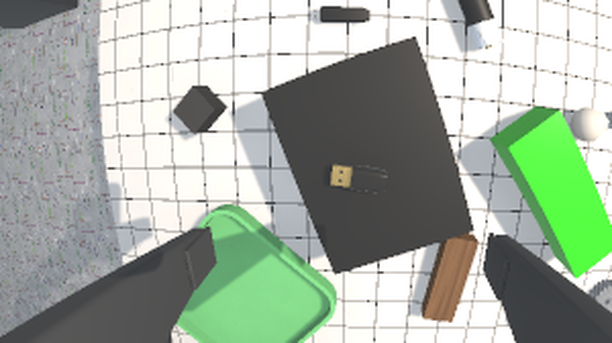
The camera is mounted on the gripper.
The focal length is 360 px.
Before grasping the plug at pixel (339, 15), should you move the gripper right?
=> No.
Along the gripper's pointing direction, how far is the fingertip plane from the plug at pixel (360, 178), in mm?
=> 88 millimetres from the fingertips.
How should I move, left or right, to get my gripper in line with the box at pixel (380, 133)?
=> Right!
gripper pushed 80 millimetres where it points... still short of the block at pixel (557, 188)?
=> Yes.
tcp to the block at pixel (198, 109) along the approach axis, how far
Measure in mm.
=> Roughly 124 millimetres ahead of the tips.
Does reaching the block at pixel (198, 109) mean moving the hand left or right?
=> left
